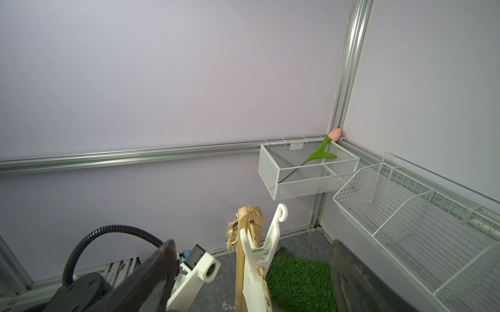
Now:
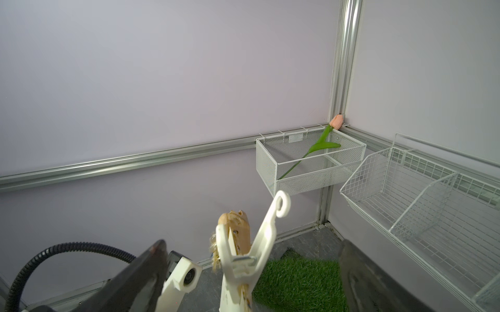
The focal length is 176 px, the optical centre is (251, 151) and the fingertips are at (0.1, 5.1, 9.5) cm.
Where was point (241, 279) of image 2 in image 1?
[259, 263]
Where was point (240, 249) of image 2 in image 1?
[255, 240]
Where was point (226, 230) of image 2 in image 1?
[246, 221]
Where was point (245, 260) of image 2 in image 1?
[260, 251]
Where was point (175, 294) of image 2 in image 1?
[197, 283]
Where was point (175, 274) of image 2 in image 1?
[199, 266]
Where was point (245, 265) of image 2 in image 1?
[260, 254]
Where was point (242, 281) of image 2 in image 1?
[260, 265]
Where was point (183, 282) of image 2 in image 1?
[206, 274]
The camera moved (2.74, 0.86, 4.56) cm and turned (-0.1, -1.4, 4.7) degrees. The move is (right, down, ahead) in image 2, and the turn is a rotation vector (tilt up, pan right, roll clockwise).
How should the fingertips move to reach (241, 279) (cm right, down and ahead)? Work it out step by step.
In image 1: (259, 263)
Lens distortion: small
Corrected for the turn = (259, 263) rotated by (0.1, 1.4, -4.7) degrees = (272, 262)
Parallax in x = 272 - 241 = 31 px
Pixels from centre = 272 - 251 = 21 px
Depth = (focal length · move right - pixels from centre · move ahead) / parallax = (176 · 2.74 - 21 · 4.56) / 31 = (482.24 - 95.76) / 31 = 386.48 / 31 = 12.5 cm
Right of the camera ≈ -0.7 cm
Down from the camera ≈ 8.5 cm
From the fingertips = (right, down, depth) - fingertips = (-0.7, 8.5, 12.5) - (0.1, 5.1, 9.5) = (-0.8, 3.4, 3.0) cm
Between the fingers? no
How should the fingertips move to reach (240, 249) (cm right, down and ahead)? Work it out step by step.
In image 1: (255, 240)
Lens distortion: small
Corrected for the turn = (255, 240) rotated by (0.1, 1.4, -4.7) degrees = (267, 239)
Parallax in x = 267 - 240 = 27 px
Pixels from centre = 267 - 251 = 16 px
Depth = (focal length · move right - pixels from centre · move ahead) / parallax = (176 · 2.74 - 16 · 4.56) / 27 = (482.24 - 72.96) / 27 = 409.28 / 27 = 15.2 cm
Right of the camera ≈ -0.9 cm
Down from the camera ≈ 8.0 cm
From the fingertips = (right, down, depth) - fingertips = (-0.9, 8.0, 15.2) - (0.1, 5.1, 9.5) = (-1.0, 2.9, 5.7) cm
Between the fingers? no
